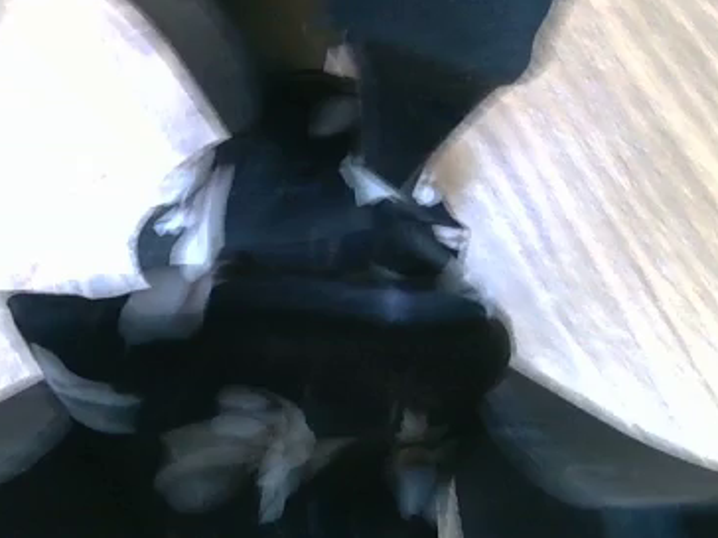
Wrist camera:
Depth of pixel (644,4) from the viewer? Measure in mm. 223 mm.
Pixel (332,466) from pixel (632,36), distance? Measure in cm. 16.7 cm.
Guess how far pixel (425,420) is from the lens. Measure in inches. 4.3 in.
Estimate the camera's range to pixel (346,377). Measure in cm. 10.7 cm.
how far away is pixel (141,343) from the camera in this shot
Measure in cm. 10.5 cm.
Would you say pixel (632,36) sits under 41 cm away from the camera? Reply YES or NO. YES.
